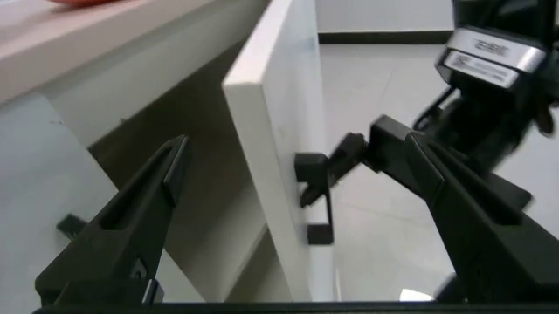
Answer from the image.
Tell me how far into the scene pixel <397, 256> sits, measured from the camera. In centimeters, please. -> The z-distance from the camera to pixel <397, 256> is 72.9 centimeters.
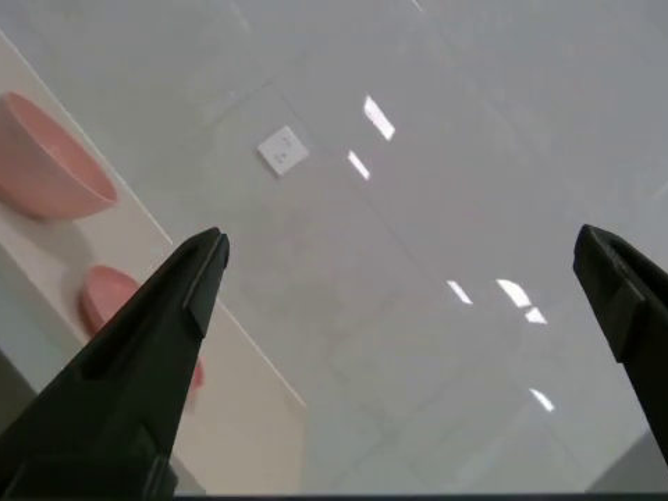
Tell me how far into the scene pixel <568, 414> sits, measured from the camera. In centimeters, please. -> The z-distance from the camera to pixel <568, 414> is 102.8 centimeters.
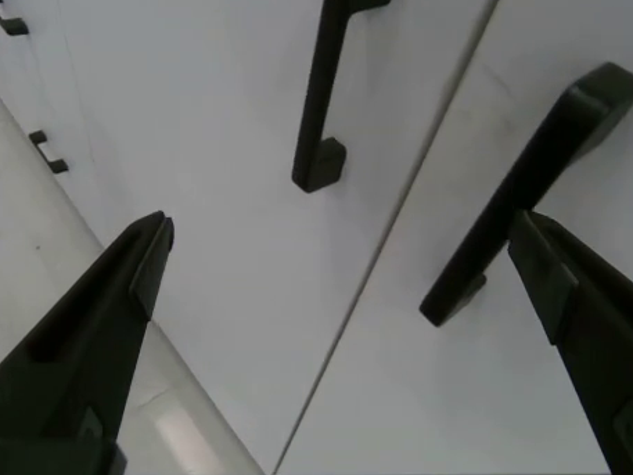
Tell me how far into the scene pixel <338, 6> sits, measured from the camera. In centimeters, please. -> The z-distance from the camera to pixel <338, 6> is 14.9 centimeters.
